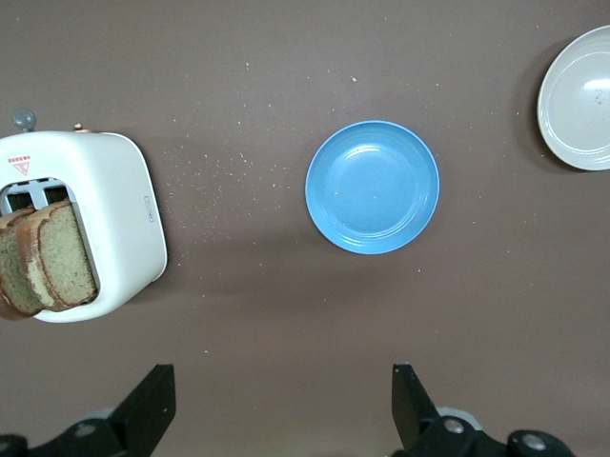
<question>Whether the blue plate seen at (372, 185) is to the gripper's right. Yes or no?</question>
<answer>yes</answer>
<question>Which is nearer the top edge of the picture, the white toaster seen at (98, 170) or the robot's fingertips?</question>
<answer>The white toaster seen at (98, 170) is closer to the top edge than the robot's fingertips.</answer>
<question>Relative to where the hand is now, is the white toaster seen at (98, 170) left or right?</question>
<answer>Left, no doubt.</answer>
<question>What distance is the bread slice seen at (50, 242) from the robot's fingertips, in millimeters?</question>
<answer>Estimated at 322mm.</answer>
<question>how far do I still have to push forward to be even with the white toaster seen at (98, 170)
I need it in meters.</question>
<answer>About 0.266m.</answer>
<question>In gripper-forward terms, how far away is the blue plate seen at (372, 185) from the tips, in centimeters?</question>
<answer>40.7cm along the approach axis.</answer>
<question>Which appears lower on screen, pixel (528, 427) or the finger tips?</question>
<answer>Pixel (528, 427) is lower in the photo.</answer>
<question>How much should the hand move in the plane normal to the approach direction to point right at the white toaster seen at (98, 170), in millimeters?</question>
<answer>It's 230mm left and 110mm up.</answer>
